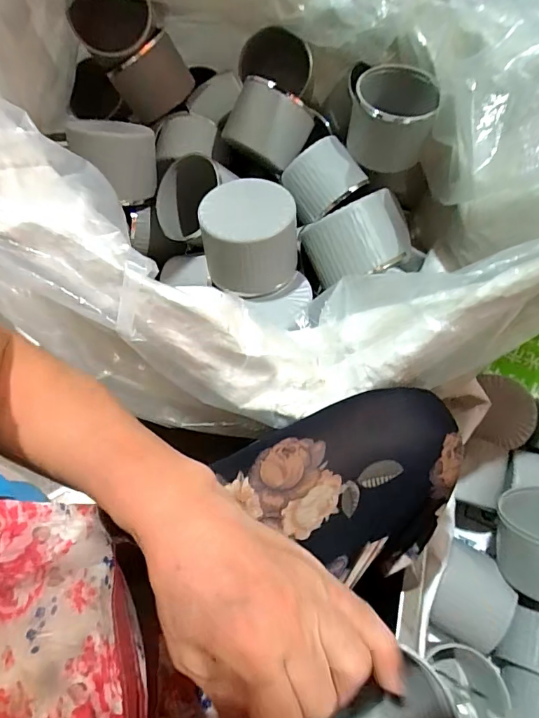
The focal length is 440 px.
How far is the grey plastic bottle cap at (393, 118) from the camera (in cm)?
57.2
